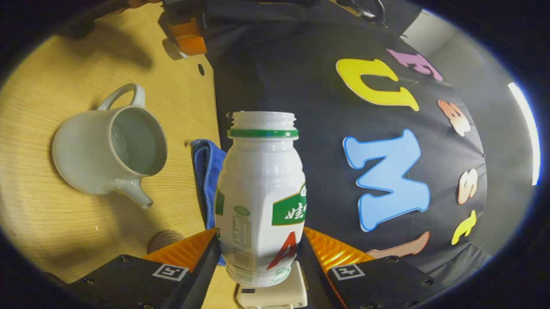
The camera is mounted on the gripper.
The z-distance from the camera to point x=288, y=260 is 4 inches.
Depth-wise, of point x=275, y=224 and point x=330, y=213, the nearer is point x=275, y=224.
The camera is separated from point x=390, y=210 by 18 inches.
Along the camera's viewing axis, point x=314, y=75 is 21 inches out.
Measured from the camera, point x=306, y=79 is 21 inches away.
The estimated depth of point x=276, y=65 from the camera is 21 inches.
